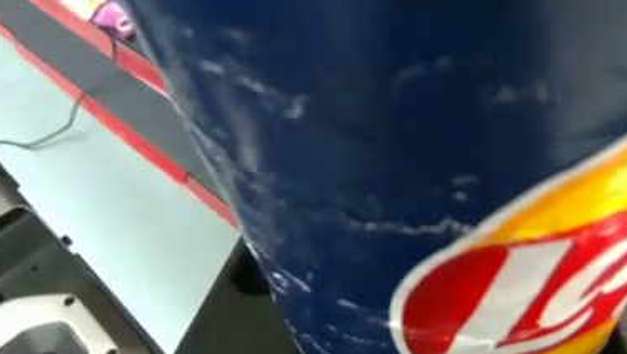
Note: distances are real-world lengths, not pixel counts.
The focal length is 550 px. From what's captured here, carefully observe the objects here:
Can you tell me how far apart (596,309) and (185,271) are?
1.33 metres

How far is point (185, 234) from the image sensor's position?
4.521ft

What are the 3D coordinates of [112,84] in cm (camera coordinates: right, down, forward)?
(-53.1, -25.0, 153.6)

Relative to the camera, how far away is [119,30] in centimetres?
102.5

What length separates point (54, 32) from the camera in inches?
66.74

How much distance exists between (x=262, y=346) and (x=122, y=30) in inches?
40.84

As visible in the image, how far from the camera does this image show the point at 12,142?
166.5 cm

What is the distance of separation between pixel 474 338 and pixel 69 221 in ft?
5.15

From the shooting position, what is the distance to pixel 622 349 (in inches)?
2.88

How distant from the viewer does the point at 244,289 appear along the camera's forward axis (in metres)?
0.09

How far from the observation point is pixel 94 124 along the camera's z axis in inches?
63.67

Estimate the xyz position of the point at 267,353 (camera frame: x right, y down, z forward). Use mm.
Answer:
(-6, 24, 79)

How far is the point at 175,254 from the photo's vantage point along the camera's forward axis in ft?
4.47

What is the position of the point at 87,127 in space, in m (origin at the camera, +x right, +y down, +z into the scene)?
(-0.623, -0.140, 1.617)

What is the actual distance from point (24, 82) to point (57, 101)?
163mm

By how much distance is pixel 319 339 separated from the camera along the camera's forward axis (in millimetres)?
69

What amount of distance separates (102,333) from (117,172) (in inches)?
46.29
